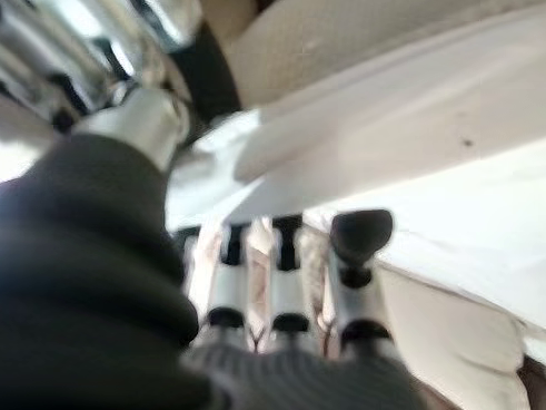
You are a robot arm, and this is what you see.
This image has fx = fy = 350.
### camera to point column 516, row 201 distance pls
About 22.1 inches.

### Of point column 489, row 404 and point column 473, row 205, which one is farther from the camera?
The farther one is point column 489, row 404.

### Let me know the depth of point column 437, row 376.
I'd estimate 40.8 inches.

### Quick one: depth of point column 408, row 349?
Maybe 42.5 inches.

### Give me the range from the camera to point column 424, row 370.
The camera is 42.1 inches from point column 424, row 370.

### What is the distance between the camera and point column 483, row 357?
36.9 inches.

